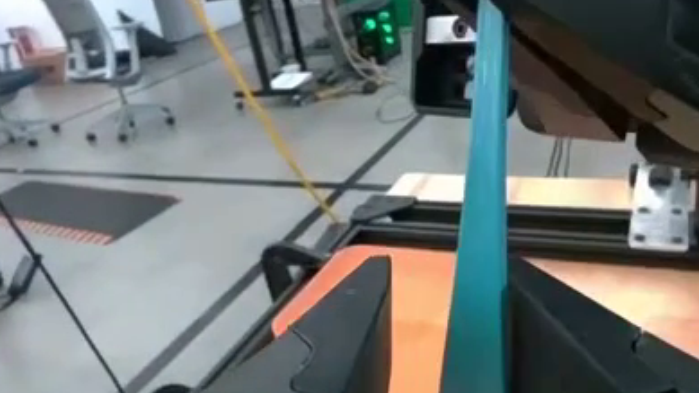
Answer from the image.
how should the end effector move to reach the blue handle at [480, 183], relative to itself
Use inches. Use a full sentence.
For the tool tip to get to the blue handle at [480, 183], move it 0.2 inches right, 0.9 inches up and 0.3 inches back.
